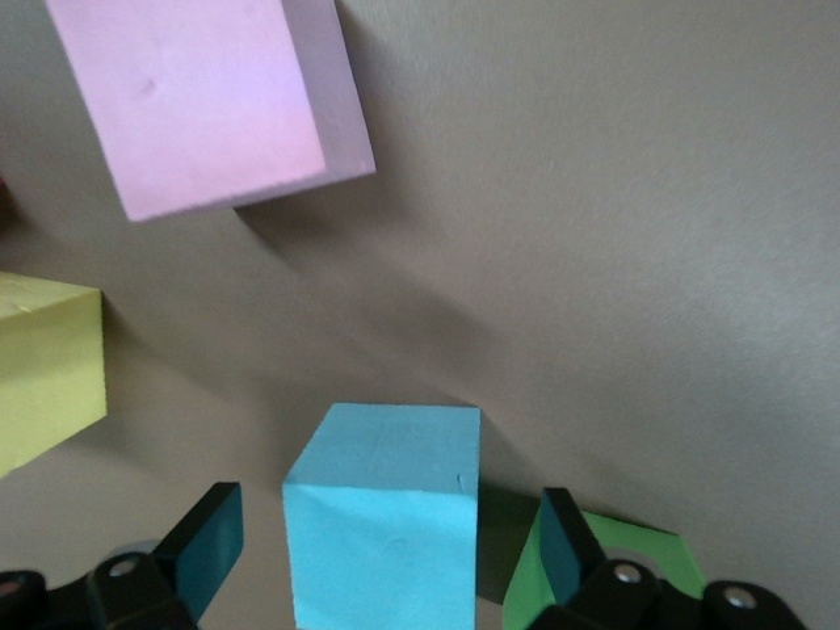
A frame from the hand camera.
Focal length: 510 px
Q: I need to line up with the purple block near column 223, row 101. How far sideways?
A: Should be 4.0 centimetres left.
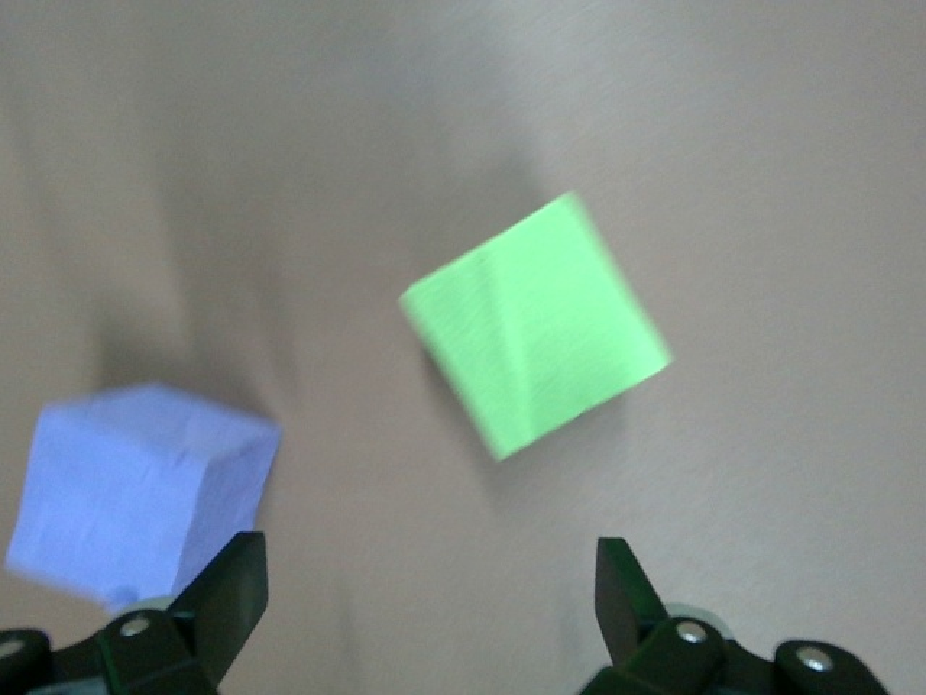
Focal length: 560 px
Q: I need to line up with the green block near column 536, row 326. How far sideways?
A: Should be 3.1 centimetres right.
